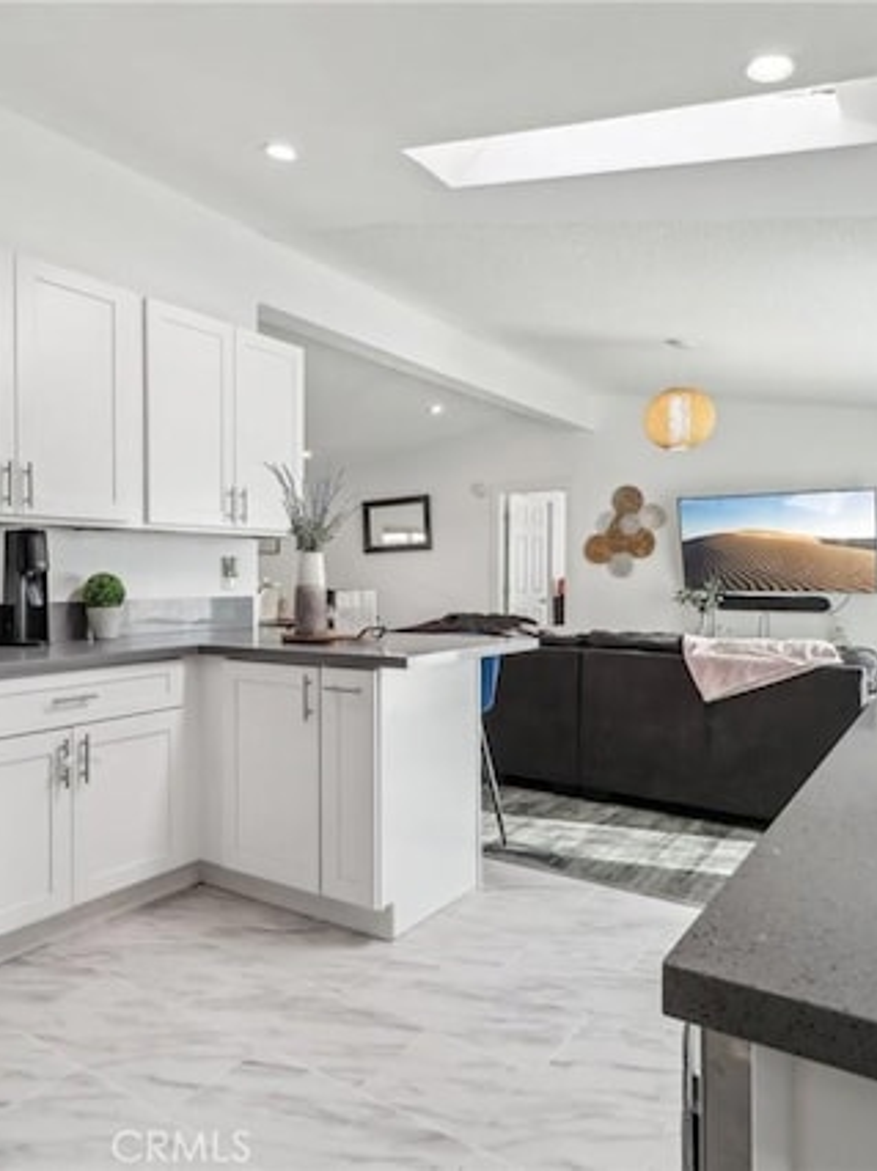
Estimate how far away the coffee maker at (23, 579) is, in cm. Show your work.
Edge pixels: (26, 527), (26, 645)
Real size ≈ 39.8 cm
Size in the image = 645 − 527 = 118 px
Focal length ≈ 900 px
Depth = focal length × real size / size in the image = 900 × 39.8 / 118 = 303.6 cm
